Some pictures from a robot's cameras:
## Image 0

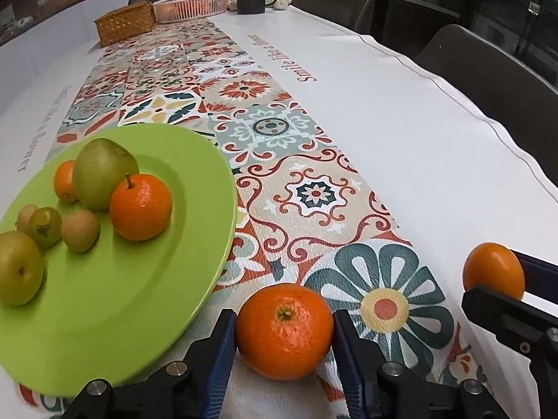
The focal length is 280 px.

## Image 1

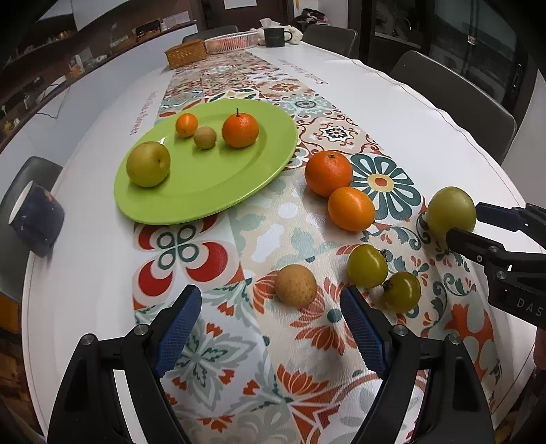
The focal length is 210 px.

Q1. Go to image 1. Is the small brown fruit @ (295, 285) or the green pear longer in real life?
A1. the green pear

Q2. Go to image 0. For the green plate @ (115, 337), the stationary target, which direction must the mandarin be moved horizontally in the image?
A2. left

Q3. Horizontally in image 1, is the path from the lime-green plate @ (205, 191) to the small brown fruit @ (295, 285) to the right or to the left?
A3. right

